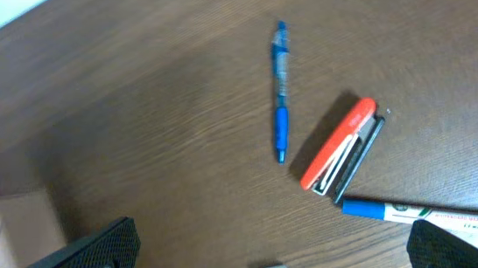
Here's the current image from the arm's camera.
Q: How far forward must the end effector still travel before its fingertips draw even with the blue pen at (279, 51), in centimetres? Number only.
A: 22.2
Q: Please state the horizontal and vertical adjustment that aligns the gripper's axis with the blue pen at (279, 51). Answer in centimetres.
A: right: 0.4, up: 2.2
